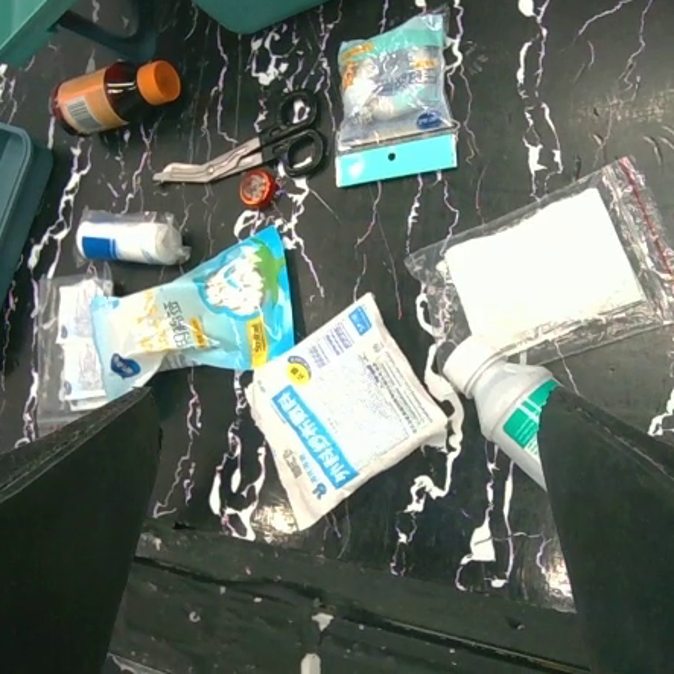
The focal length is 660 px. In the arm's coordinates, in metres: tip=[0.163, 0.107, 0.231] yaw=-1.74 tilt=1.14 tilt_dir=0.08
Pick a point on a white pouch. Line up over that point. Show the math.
White pouch: at (347, 414)
Where the gripper would land: (548, 426)
Error right in the image ≈ -0.108 m
Error up in the image ≈ 0.009 m
Image right, in the arm's axes = (cos(yaw), sin(yaw)) = (cos(-1.74), sin(-1.74)) = (-0.168, -0.986)
Image up, in the arm's axes = (-sin(yaw), cos(yaw)) = (0.986, -0.168)
Move = error right × image right + error up × image up = -0.108 × (-0.168, -0.986) + 0.009 × (0.986, -0.168) = (0.027, 0.105) m
Goal = tip + move = (0.163, 0.107) + (0.027, 0.105) = (0.190, 0.212) m
Distance to move = √(0.027² + 0.105²) = 0.108 m
Lined up before the move (within 0.02 m)? 0.108 ≥ 0.02, so no
